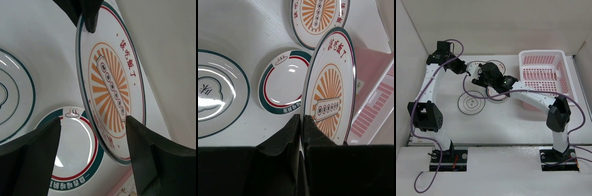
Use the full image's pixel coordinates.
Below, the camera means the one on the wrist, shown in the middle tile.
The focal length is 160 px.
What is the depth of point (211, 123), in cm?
33.1
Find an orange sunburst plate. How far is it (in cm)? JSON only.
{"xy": [329, 90], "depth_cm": 20.6}
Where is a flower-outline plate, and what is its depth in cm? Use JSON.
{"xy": [205, 91], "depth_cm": 29.2}
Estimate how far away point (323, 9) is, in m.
0.369
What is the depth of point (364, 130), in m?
0.690
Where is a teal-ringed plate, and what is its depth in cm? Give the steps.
Position in the image: (283, 86)
Opposite edges: (275, 113), (289, 50)
Size in the image = sqrt((289 - 275)^2 + (113 - 50)^2) = 65 px
Actual size: about 16.5 cm
Depth = focal length * actual size / size in the image = 160 * 16.5 / 65 = 40.6 cm
